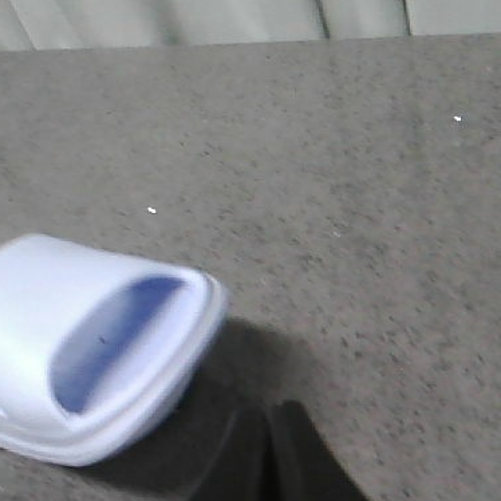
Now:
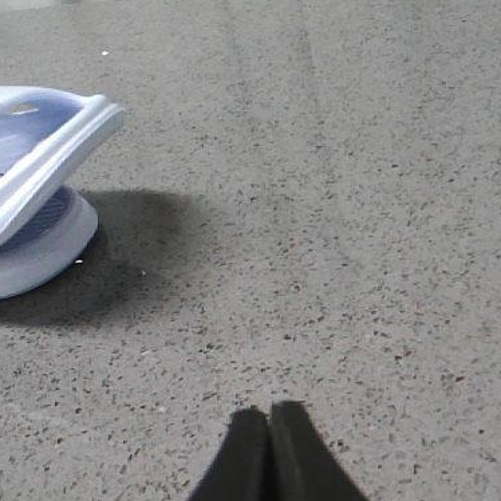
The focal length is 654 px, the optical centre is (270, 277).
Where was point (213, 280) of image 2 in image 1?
hidden
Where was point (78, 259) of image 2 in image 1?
[176, 409]
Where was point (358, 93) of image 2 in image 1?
[478, 217]
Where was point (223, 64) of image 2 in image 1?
[327, 154]
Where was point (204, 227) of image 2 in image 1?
[305, 385]
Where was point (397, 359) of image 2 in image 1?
out of view
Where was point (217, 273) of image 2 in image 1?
hidden
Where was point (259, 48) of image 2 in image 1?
[367, 135]
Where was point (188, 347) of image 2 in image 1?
out of view
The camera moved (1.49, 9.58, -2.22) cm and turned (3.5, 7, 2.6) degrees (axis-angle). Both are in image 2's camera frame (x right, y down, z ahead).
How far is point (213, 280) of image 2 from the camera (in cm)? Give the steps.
Match in image 1: hidden, so can't triangulate
Depth ≈ 29.5 cm
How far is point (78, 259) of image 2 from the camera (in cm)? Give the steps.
Match in image 1: (176, 409)
Lens distortion: small
Without the rotation = (176, 409) rotated by (-3.5, -7, -2.6) degrees = (98, 461)
Shift in y = 461 − 259 = 202 px
Pixels from centre = 461 − 277 = 184 px
Depth = (focal length × move down − pixels from centre × move ahead) ÷ shift = (654 × 9.58 − 184 × (-2.22)) ÷ 202 = (6265.32 − (-408.48)) ÷ 202 = 6673.8 ÷ 202 = 33.0 cm
